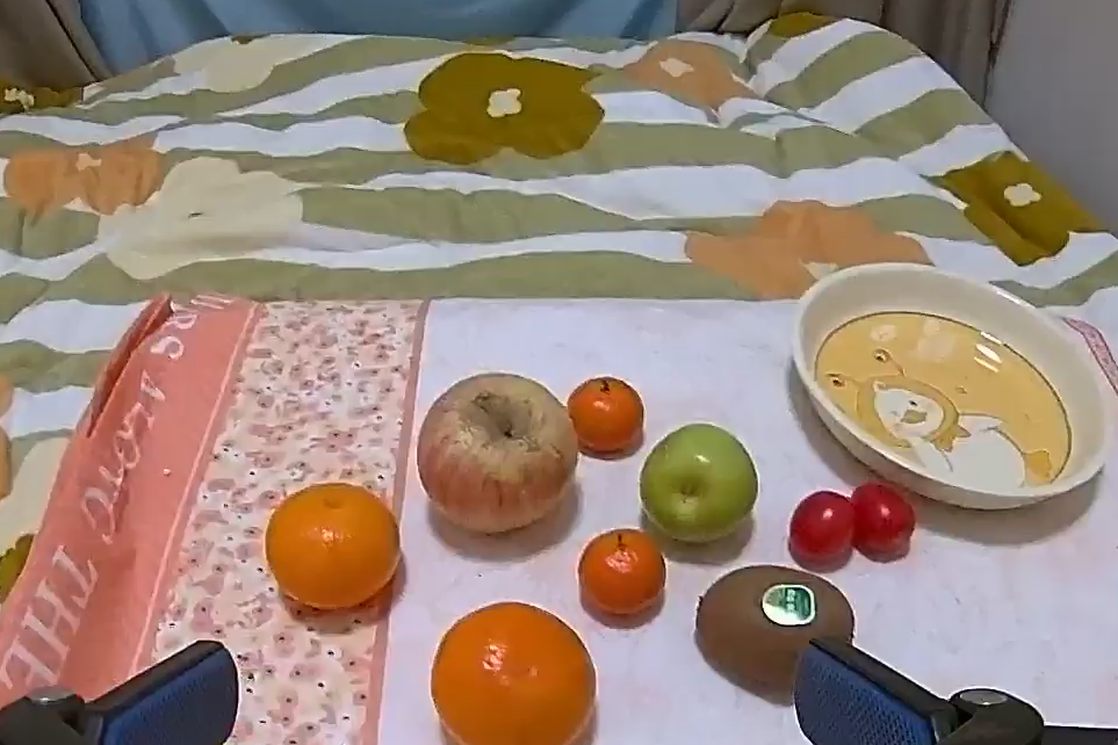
Q: Is the green apple at (701, 475) small enough across to fit a 40 millimetres opening? Return JSON.
A: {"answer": false}
Q: How wide is the red-yellow apple at (495, 454) where the fingers would close on it? [millimetres] Return JSON.
A: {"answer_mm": 70}
Q: From where this photo was taken, how far away is the kiwi? [millimetres] Return JSON.
A: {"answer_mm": 330}
